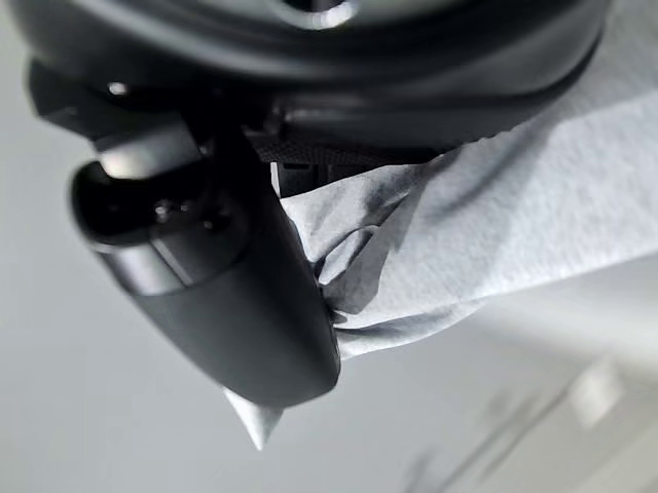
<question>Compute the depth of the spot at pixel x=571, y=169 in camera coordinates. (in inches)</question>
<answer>3.2in from the camera.</answer>
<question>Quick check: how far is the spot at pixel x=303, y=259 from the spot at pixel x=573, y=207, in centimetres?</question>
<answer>Approximately 7.1cm.</answer>
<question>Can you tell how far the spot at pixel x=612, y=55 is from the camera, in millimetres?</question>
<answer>Somewhere near 72mm.</answer>
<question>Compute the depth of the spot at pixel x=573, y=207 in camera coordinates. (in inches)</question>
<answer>Estimated at 3.2in.</answer>
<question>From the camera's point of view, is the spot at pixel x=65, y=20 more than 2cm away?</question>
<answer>yes</answer>
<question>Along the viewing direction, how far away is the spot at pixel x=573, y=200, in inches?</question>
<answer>3.2in, roughly.</answer>
